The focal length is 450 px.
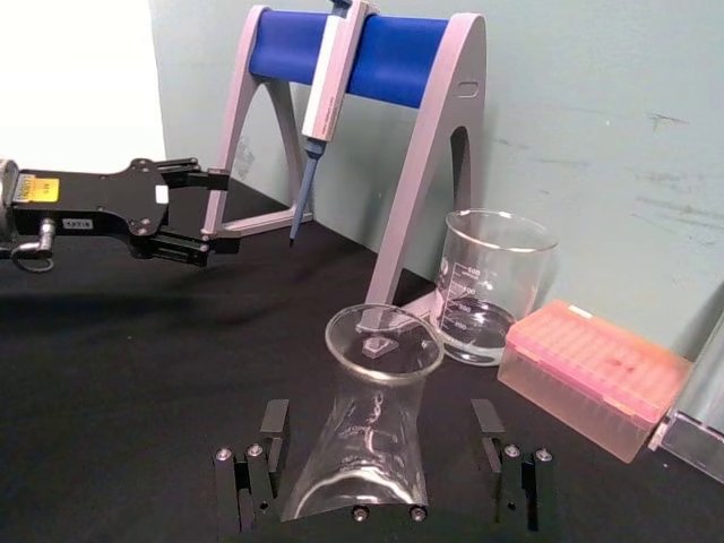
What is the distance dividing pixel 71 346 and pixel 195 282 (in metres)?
0.135

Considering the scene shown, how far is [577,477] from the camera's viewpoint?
29.8cm

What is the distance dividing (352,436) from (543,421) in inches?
8.95

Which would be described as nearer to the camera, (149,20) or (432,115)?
(432,115)

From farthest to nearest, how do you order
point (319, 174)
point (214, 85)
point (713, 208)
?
point (214, 85), point (319, 174), point (713, 208)

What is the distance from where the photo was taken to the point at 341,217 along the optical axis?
0.626 m

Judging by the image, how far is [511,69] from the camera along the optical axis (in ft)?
1.305

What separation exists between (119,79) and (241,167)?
1.243 ft

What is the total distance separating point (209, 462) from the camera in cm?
27.8

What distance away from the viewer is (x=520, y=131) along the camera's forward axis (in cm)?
40.7

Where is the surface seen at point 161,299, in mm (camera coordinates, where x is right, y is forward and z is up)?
(-195, 437, -27)

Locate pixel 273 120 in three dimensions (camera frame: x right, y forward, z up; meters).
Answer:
(-0.133, 0.687, 0.234)

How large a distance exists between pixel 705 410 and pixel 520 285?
178 millimetres

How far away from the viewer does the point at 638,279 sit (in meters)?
0.367

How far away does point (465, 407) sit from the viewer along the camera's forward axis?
13.66 inches

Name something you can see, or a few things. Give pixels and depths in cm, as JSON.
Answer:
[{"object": "flask", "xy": [367, 413], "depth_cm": 16.5}]

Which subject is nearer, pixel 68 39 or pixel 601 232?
pixel 601 232

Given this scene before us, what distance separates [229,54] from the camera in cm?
72.7
